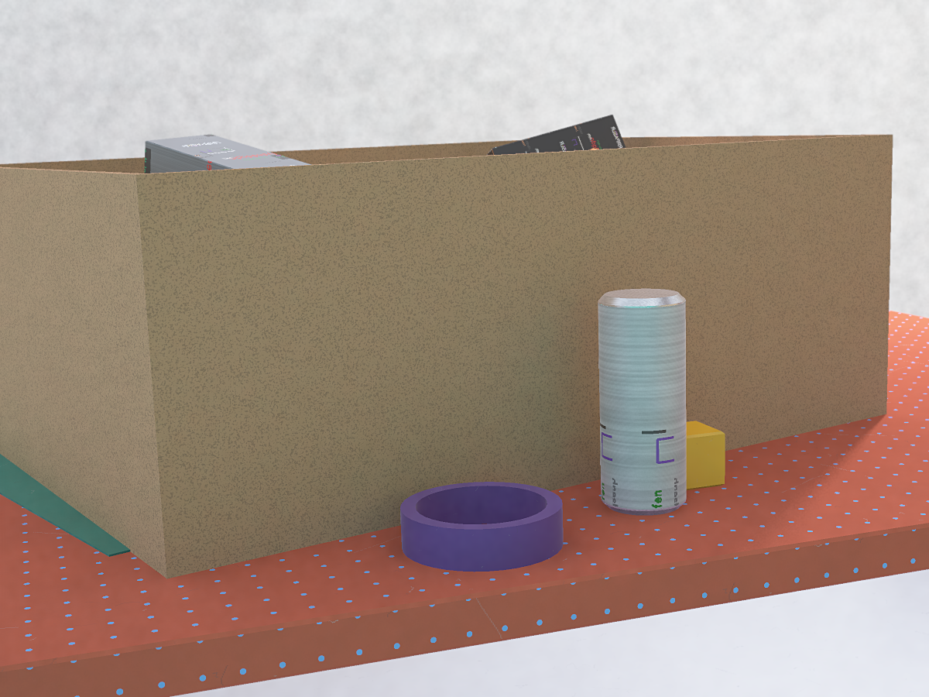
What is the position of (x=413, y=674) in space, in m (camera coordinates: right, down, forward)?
(-0.086, 0.546, 2.192)

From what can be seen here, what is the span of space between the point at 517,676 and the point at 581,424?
1.393 meters

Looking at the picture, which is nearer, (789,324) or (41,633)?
(41,633)

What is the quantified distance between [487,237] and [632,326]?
106mm

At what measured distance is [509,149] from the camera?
115.5 centimetres

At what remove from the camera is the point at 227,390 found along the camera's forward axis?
0.723 m

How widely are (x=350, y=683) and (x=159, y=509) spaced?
1.525m

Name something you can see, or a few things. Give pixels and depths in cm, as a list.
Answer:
- can (642, 400): 78.4 cm

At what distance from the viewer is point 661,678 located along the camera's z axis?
2142mm

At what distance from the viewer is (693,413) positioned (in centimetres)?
92.3

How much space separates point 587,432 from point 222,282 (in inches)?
11.07

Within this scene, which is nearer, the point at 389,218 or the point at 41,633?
the point at 41,633

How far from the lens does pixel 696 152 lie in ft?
2.931

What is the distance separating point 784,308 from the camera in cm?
96.1

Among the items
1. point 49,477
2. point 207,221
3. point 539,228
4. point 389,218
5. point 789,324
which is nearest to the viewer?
point 207,221

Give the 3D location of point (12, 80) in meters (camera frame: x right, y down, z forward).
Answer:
(-1.273, -0.754, 3.686)

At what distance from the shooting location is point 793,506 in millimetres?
808

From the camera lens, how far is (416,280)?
0.782 meters
